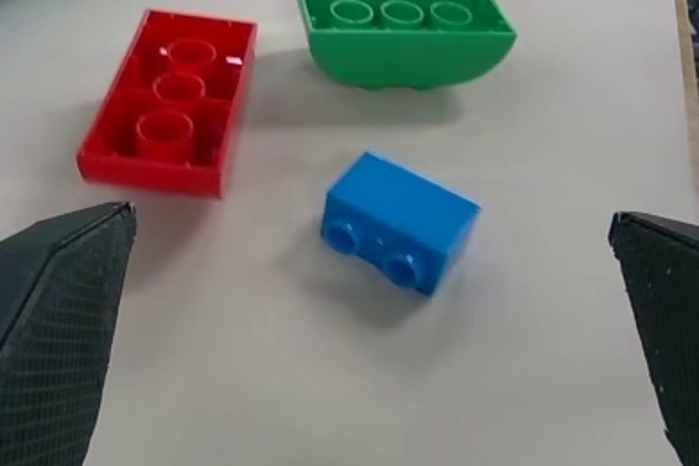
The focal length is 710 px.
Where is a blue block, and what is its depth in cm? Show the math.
Location: (388, 215)
Opposite edges: (329, 190), (458, 255)
Size in pixels = √((458 − 329)² + (255 − 190)²) = 144 px
Physical size ≈ 3.2 cm
Distance from the camera = focal length × physical size / size in pixels = 710 × 3.2 / 144 = 15.8 cm
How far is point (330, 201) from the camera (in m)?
0.163
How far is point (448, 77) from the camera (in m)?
0.215
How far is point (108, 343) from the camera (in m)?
0.091
